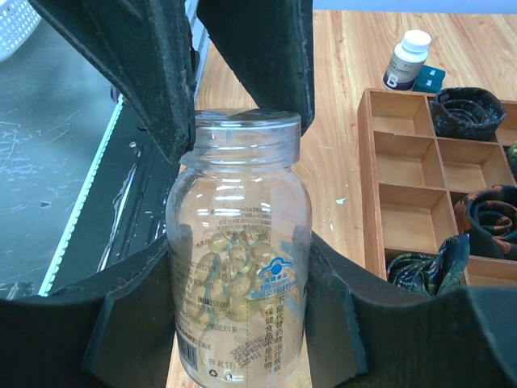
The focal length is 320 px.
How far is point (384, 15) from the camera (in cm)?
66.1
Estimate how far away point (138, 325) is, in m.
0.086
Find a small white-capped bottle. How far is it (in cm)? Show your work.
Pixel: (409, 52)
Endpoints: (393, 54), (421, 66)
Size in pixels = sqrt((421 - 393)^2 + (66 - 54)^2) = 30 px
True size ≈ 4.7 cm
Depth = focal length * true size / size in pixels = 320 * 4.7 / 30 = 50.1 cm
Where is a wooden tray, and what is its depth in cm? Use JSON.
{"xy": [417, 173], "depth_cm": 44.0}
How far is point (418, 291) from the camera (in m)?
0.292
